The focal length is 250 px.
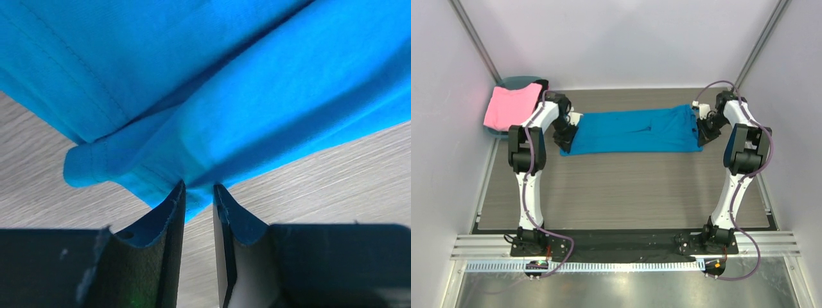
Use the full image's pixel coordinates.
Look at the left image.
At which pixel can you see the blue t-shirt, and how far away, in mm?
(224, 84), 108 mm

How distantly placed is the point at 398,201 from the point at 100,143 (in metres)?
0.256

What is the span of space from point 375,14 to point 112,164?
125 mm

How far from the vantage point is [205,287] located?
327 mm

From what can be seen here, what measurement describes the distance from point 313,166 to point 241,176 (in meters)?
0.050

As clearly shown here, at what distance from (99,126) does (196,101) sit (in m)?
0.044

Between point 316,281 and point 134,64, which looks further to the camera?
point 134,64

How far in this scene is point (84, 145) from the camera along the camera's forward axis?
0.117 m

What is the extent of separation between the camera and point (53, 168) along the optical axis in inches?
5.08

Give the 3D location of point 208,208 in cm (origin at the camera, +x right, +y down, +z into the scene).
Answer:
(0.2, 3.8, 18.1)

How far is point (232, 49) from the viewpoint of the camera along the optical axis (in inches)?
3.85

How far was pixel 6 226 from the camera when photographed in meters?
0.159

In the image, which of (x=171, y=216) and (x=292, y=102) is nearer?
(x=171, y=216)

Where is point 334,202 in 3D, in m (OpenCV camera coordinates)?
(0.107, 0.039, 0.208)

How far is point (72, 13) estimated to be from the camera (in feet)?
0.254

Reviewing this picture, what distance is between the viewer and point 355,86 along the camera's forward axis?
119 millimetres

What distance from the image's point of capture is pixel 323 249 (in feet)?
0.107

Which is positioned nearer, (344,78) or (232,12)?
(232,12)
